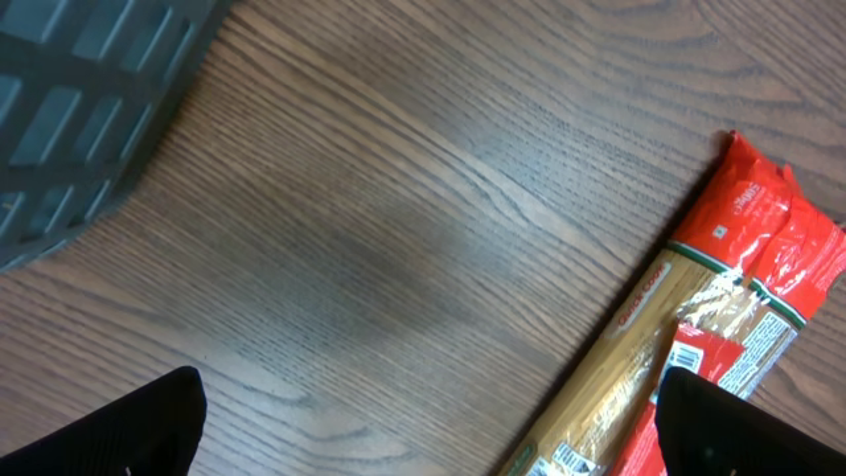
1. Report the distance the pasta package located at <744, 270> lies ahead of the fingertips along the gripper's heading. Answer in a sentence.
The pasta package located at <744, 270> lies ahead of the gripper tips, along the gripper axis, by 11.0 cm.
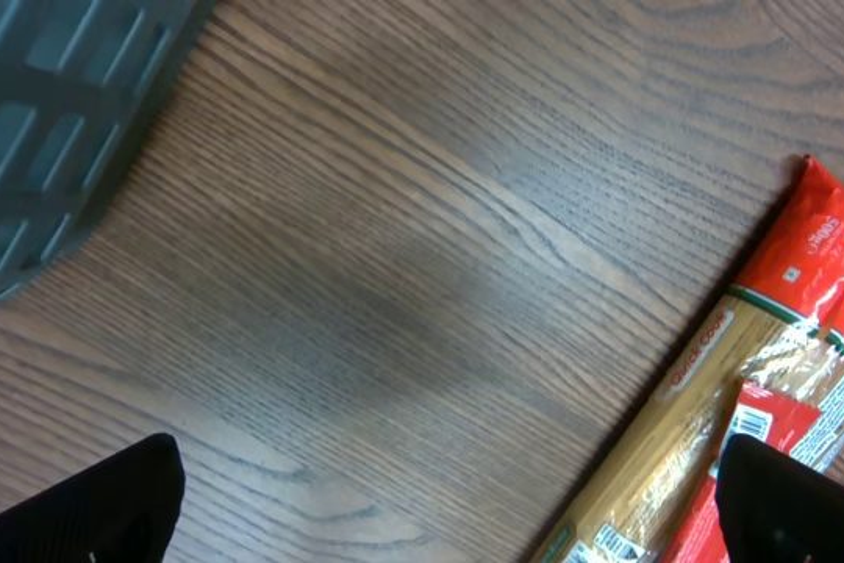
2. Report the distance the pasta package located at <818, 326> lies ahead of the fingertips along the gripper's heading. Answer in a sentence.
The pasta package located at <818, 326> lies ahead of the gripper tips, along the gripper axis, by 10.9 cm.
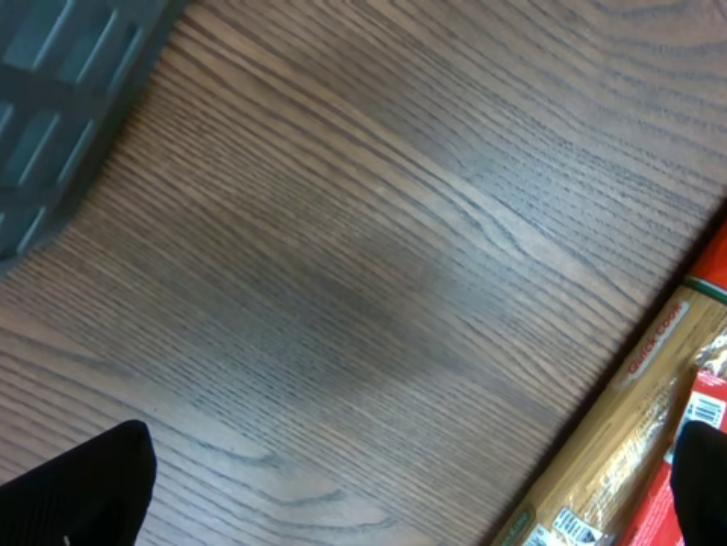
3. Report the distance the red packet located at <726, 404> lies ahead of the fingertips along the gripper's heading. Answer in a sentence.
The red packet located at <726, 404> lies ahead of the gripper tips, along the gripper axis, by 9.1 cm.
